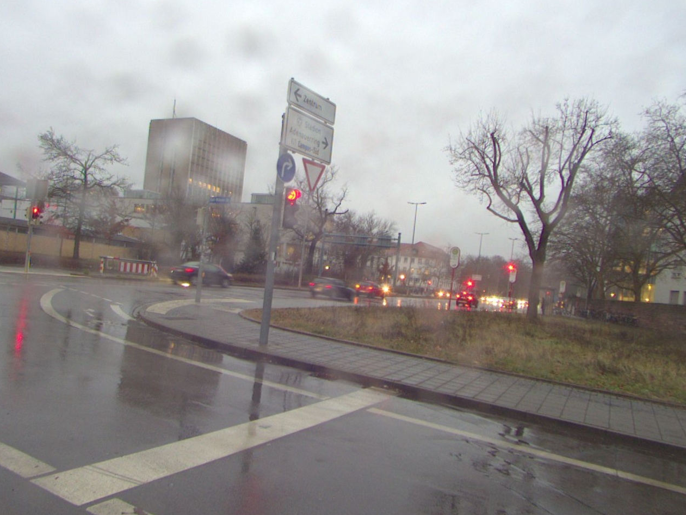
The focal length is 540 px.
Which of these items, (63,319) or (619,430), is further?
(63,319)

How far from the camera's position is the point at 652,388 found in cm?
1055

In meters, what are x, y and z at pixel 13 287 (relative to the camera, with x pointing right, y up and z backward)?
(-10.15, -0.85, -15.56)

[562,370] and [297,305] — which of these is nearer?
[562,370]

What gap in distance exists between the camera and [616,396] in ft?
32.8

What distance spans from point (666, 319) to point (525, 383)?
41.7 meters

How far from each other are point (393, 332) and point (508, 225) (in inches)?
522

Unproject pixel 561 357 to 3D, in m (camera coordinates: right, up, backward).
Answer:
(4.92, -2.20, -12.70)

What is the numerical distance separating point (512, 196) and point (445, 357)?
15.3 meters

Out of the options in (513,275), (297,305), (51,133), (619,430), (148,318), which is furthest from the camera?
(51,133)

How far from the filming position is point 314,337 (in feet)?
41.7

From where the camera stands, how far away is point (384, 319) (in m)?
17.6

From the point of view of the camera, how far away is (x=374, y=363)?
33.5 feet

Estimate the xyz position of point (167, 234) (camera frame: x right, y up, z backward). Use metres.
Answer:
(-25.89, 3.23, -77.07)

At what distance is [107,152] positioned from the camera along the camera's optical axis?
52.5m

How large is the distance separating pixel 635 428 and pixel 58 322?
10447 mm

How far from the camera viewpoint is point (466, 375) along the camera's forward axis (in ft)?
33.6

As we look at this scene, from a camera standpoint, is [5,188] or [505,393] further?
[5,188]

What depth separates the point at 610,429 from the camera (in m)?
7.50

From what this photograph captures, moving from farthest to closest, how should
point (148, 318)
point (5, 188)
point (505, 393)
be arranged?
1. point (5, 188)
2. point (148, 318)
3. point (505, 393)

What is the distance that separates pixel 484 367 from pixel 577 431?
3.51 metres

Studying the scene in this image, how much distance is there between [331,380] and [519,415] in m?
2.85

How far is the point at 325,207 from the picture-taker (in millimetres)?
11593
